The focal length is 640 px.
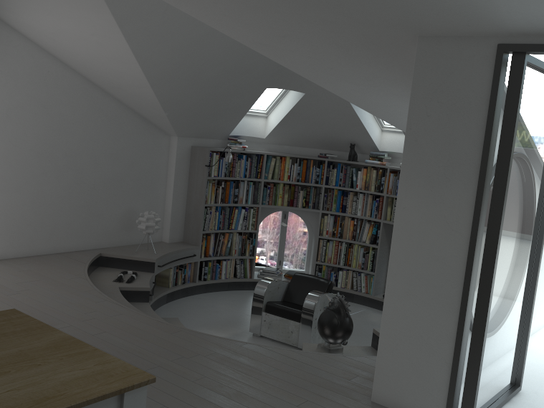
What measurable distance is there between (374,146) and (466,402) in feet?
18.4

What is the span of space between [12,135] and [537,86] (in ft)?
51.8

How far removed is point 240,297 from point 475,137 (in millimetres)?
5692

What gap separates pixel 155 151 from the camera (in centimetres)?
852

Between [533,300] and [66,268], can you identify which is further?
[66,268]

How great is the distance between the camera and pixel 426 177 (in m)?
4.04

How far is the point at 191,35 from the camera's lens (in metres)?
6.24

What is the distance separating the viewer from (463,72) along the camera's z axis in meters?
3.87

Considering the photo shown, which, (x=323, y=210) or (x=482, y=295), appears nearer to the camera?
(x=482, y=295)

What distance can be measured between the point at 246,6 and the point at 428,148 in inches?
64.5

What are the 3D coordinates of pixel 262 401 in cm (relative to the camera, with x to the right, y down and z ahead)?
(-6, 129, 418)

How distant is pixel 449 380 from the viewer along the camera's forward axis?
4004 mm

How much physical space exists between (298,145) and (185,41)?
3612 millimetres

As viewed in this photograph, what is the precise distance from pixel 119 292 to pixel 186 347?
2.10 metres

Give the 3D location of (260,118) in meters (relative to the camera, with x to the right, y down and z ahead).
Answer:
(-0.17, -1.25, 9.30)

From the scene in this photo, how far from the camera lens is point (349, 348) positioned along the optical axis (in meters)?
5.87

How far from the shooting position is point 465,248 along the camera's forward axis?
3904 mm

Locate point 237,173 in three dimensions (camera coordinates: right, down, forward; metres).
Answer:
(-0.49, -0.43, 9.09)

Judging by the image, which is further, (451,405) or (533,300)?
(533,300)

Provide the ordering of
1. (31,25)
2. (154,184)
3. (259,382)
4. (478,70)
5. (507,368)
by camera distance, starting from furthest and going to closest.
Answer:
(507,368) > (154,184) > (31,25) > (259,382) > (478,70)

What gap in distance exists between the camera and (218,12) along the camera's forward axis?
4.71m

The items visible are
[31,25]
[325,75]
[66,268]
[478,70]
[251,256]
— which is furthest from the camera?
[251,256]

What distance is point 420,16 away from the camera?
382 centimetres
